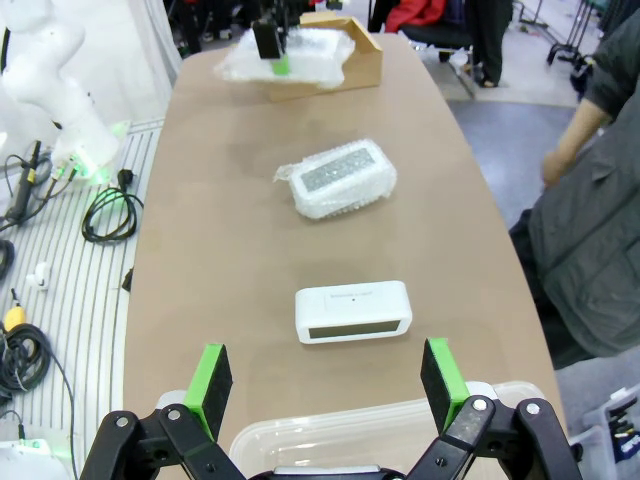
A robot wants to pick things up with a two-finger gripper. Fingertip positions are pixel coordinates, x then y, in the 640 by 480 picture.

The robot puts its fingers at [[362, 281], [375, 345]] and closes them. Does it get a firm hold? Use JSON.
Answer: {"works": true}

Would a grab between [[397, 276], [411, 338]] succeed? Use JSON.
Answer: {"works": false, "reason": "off_balance"}

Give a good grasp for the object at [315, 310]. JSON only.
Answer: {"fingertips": [[347, 280], [356, 349]]}

